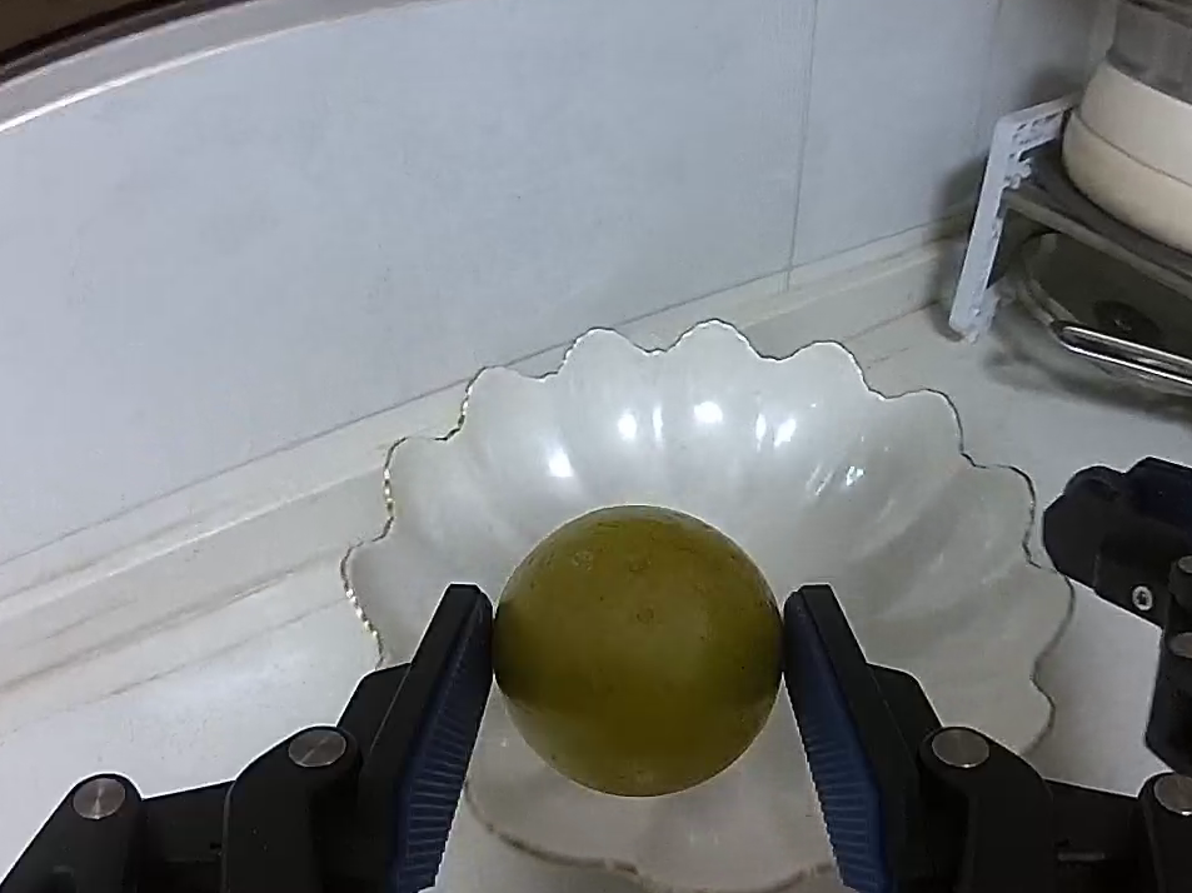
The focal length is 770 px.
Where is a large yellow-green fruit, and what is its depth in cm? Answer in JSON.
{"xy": [634, 630], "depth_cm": 10.0}
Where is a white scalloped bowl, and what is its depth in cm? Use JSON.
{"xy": [843, 484], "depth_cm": 36.8}
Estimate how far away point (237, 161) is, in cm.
25.2
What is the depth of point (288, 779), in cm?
6.8
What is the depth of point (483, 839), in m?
0.255
